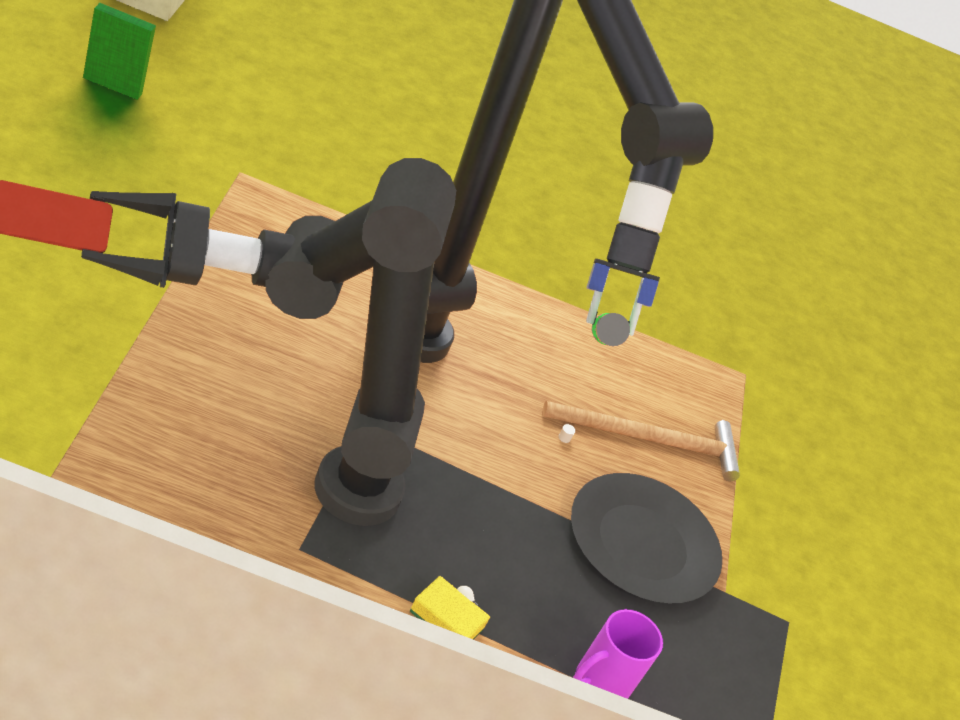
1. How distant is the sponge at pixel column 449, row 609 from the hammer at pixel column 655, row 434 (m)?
Around 0.55 metres
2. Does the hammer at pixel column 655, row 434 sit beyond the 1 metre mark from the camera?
Yep
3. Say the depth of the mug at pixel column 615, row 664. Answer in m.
Around 1.86 metres
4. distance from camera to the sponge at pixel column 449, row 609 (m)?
Around 1.91 metres
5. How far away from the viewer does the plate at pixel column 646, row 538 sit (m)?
Around 2.16 metres
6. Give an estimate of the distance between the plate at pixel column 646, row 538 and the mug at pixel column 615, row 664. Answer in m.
Around 0.33 metres
